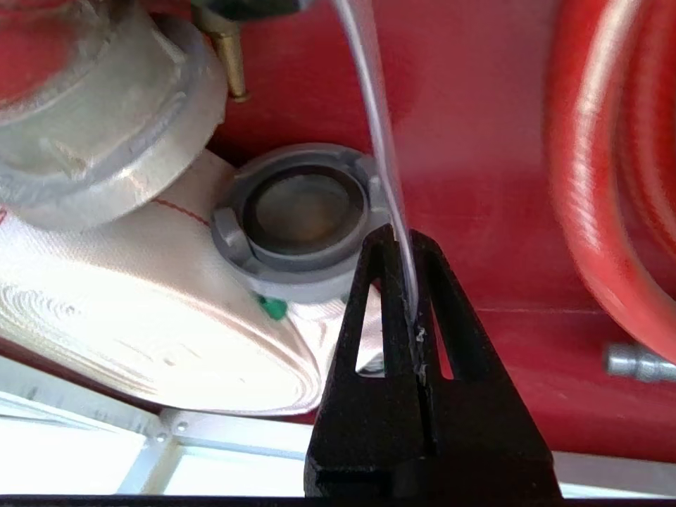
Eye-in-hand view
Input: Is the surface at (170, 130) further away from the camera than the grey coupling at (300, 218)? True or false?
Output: false
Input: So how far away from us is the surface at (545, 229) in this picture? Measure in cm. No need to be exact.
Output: 34
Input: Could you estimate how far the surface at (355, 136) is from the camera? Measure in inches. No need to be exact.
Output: 11
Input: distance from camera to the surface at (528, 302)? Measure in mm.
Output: 445
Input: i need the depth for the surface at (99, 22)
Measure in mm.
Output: 153
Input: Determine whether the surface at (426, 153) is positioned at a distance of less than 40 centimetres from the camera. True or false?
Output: true
